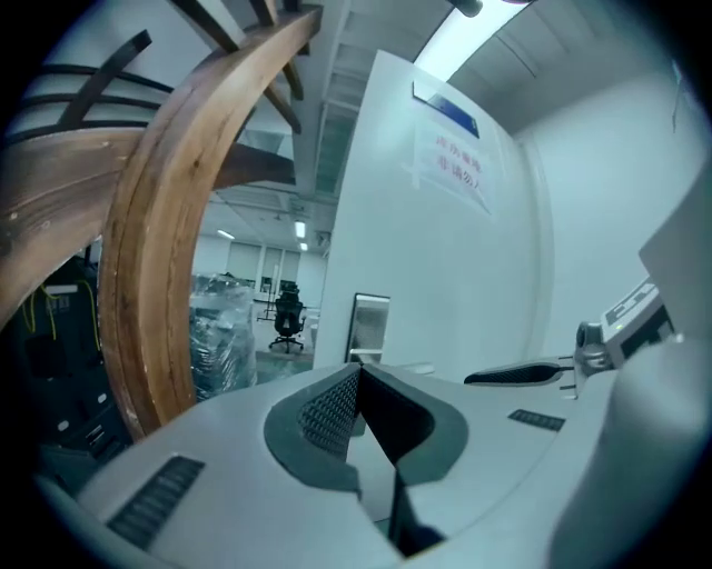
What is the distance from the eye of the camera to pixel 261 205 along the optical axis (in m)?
2.742

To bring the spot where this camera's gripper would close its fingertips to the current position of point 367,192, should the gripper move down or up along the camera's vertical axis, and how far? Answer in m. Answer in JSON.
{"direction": "up", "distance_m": 0.225}

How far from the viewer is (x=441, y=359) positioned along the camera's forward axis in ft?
1.184

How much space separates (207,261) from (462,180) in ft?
15.260

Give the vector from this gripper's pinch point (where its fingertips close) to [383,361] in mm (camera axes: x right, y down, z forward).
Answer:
(42, 101, 202)

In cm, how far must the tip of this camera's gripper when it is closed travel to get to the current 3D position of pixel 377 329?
19.6

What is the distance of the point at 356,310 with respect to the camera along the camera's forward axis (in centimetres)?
28.9

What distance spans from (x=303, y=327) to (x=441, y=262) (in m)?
3.363

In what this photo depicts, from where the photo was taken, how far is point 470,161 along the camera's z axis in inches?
14.92

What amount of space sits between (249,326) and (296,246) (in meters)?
2.626

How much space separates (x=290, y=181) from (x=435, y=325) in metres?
2.320

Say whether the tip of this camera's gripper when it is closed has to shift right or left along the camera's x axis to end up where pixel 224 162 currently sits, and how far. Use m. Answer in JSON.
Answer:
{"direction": "left", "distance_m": 0.517}

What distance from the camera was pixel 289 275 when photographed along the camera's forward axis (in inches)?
132.54

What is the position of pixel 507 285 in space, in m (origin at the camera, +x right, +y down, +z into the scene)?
(0.489, 0.004, 0.442)

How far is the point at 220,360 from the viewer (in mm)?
642

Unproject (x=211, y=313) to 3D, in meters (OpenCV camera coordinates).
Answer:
(-0.648, 0.134, 0.602)

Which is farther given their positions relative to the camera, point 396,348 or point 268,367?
point 268,367

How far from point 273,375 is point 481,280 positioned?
2215mm

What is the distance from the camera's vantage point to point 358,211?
0.947 ft

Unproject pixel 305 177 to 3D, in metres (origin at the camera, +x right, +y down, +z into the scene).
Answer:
(-0.631, -1.283, 1.769)

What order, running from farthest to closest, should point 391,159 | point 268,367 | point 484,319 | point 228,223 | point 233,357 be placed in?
point 228,223
point 268,367
point 233,357
point 484,319
point 391,159

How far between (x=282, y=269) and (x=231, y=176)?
3009mm

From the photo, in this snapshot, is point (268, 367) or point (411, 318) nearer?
point (411, 318)

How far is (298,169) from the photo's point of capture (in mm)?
1609

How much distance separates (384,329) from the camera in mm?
306

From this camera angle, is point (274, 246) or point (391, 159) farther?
point (274, 246)

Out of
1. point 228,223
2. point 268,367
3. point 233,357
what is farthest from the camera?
point 228,223
